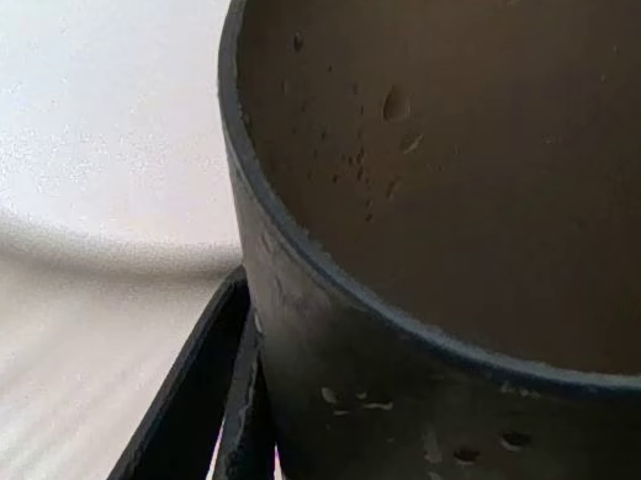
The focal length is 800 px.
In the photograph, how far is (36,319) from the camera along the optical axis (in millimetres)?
289

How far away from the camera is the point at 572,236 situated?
12.9cm

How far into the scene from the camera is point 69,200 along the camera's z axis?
0.260 m

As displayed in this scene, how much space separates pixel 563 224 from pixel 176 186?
148 millimetres

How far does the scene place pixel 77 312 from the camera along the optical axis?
294mm

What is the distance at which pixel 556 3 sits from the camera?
0.112 metres

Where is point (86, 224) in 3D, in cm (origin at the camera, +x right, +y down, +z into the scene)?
(-7.2, -0.4, 26.3)

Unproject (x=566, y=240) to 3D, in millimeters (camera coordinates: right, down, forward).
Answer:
(41, 0, 130)

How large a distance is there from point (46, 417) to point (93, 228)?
0.199 ft

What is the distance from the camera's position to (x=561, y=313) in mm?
138

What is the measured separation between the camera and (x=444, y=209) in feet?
0.434

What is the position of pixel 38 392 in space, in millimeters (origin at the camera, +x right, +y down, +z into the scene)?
(-89, 49, 264)

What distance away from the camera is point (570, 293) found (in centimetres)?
13.5

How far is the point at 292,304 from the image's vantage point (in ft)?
0.246
